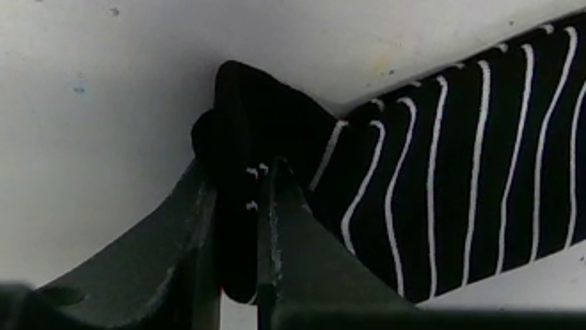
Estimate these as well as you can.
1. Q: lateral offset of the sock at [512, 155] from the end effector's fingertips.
66mm to the right
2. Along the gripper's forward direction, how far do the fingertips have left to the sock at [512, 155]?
approximately 18mm
